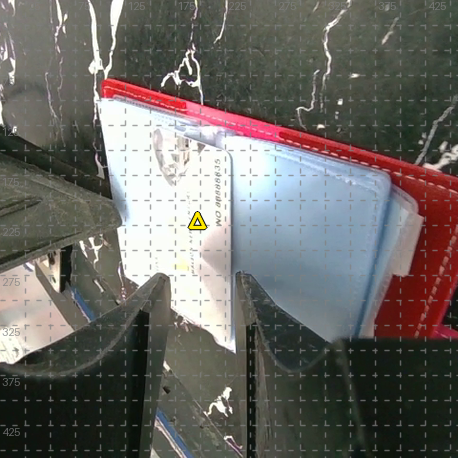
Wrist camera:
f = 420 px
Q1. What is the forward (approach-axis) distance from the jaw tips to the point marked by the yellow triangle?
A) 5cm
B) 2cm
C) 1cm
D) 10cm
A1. B) 2cm

